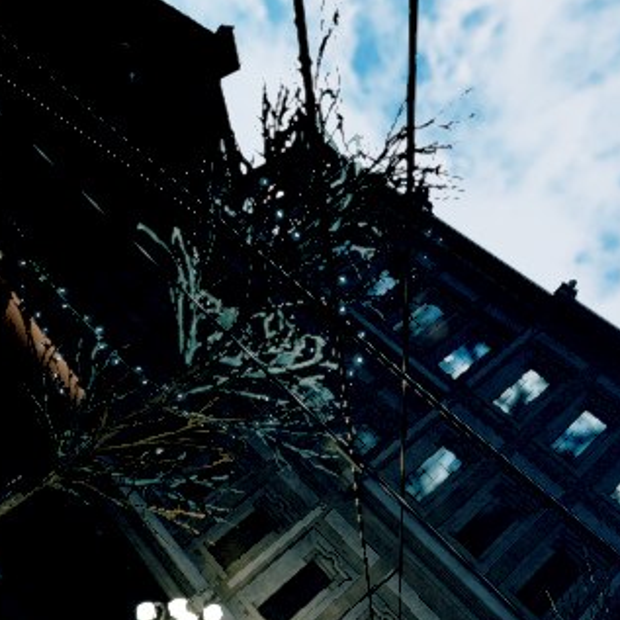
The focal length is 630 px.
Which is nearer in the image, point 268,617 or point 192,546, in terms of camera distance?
point 268,617

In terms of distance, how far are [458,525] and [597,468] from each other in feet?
10.6

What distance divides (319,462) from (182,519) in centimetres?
314

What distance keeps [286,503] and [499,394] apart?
544 cm

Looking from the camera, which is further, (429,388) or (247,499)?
(429,388)

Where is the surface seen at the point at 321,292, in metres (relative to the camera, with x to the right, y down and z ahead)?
(0.39, -0.37, 16.55)

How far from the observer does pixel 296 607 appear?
11.4m

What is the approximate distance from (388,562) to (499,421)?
13.7 ft

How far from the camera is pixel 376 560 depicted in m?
11.7

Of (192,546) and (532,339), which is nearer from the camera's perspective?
(192,546)

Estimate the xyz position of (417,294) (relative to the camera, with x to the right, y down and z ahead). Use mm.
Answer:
(2930, -346, 16653)

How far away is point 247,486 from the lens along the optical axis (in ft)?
43.8

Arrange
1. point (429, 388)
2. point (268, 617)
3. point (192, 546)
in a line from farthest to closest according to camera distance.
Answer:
point (429, 388) > point (192, 546) > point (268, 617)

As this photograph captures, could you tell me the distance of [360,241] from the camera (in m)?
18.1

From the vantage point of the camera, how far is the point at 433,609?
10.9 meters

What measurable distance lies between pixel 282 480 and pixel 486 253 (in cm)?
793

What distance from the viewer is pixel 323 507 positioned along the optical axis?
41.0ft

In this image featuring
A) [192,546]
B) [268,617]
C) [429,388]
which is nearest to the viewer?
[268,617]

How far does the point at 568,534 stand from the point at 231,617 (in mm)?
6707

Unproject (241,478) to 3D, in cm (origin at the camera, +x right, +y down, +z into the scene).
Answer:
(-147, 377, 1370)

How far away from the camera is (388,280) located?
17.1 metres

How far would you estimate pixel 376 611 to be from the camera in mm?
11024

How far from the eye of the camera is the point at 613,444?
12590mm
